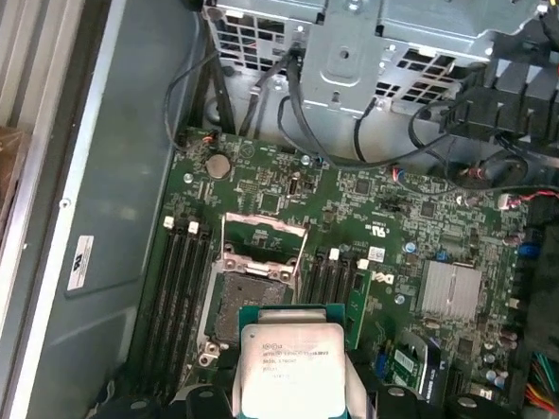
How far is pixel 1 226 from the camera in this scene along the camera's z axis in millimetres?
331

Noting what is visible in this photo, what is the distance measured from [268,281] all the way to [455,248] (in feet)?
0.52

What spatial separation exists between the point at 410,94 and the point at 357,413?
10.53 inches

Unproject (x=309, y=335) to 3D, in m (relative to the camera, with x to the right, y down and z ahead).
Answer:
(0.012, 0.051, 0.152)

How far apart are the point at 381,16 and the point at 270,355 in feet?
0.72

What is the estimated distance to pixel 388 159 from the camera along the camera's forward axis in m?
0.34

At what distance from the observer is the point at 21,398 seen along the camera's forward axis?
0.16m

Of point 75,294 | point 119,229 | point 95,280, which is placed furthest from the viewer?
point 119,229

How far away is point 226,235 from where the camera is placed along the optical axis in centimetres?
31.5

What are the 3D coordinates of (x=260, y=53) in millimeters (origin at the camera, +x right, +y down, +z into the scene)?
(-15, -125, 303)

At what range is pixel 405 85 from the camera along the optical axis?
307 mm

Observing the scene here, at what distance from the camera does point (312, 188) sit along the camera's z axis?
0.32m

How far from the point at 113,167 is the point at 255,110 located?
0.509 ft

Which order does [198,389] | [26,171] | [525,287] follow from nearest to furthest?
1. [198,389]
2. [525,287]
3. [26,171]

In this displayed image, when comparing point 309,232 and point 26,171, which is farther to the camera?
point 26,171

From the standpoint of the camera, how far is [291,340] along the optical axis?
0.498 ft

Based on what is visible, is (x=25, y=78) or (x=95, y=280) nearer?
(x=95, y=280)

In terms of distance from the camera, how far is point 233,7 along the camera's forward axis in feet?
0.82

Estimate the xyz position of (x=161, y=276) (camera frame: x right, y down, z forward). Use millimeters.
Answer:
(-98, 56, 309)

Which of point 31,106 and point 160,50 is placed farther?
point 31,106

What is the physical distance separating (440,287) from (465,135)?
0.394 feet

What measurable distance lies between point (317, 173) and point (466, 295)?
157 mm

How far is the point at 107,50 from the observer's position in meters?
0.17
